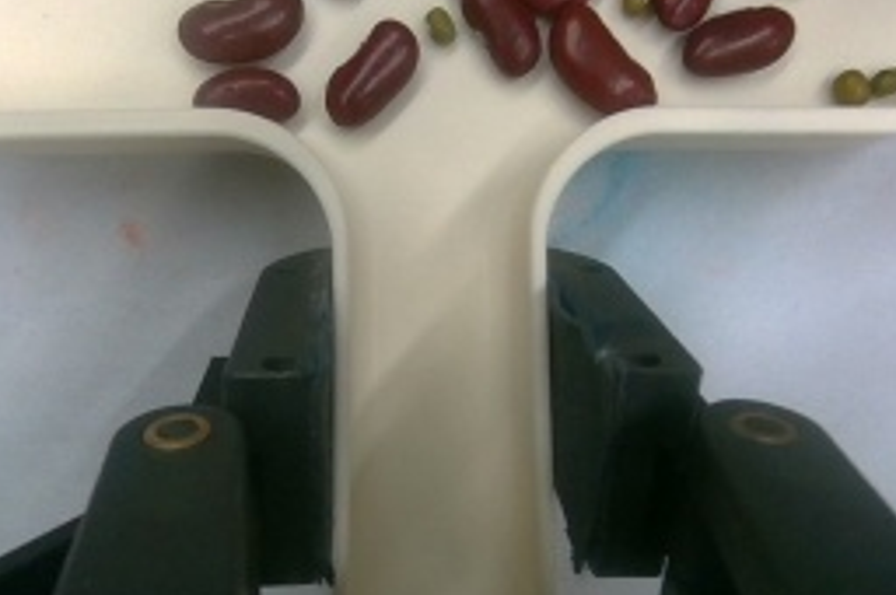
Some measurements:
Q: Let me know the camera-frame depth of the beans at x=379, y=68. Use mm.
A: 92 millimeters
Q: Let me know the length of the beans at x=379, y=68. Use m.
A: 0.014 meters
